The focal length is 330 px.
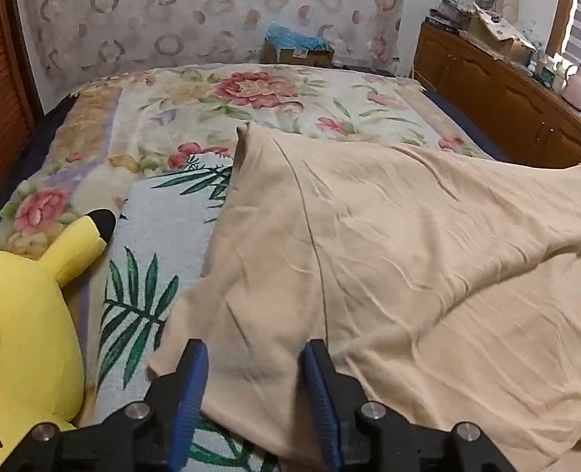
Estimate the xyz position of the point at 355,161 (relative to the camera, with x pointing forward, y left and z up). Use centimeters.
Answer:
(19.7, -4.1, 4.6)

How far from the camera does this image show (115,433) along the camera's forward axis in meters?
0.058

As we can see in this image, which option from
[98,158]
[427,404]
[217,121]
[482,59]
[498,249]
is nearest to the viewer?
[427,404]

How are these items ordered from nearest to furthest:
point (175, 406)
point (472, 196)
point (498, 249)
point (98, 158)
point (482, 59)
point (175, 406) < point (498, 249) < point (472, 196) < point (98, 158) < point (482, 59)

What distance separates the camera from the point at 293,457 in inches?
3.65

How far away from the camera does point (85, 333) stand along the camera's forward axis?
0.336 meters

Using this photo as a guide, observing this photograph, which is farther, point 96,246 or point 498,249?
point 96,246

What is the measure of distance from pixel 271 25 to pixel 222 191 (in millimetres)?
1795

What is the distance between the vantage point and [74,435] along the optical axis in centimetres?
5.8

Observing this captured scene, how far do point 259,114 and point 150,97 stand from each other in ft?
1.138

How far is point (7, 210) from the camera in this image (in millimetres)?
409

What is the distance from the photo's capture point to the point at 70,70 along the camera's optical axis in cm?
135.6

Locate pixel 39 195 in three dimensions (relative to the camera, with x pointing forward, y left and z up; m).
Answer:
(0.455, 0.445, 0.085)

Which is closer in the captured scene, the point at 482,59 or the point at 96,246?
the point at 96,246

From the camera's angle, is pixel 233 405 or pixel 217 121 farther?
pixel 217 121

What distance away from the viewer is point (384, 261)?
0.144 meters

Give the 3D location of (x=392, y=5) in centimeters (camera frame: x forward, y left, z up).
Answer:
(156.0, -65.9, 142.2)

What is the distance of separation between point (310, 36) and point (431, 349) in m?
1.953

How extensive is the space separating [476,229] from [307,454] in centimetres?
16.1

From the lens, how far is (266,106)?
2.888 ft

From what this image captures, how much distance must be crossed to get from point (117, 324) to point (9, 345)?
0.205 metres

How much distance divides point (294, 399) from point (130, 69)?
1932 mm

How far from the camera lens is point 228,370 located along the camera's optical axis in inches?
4.41
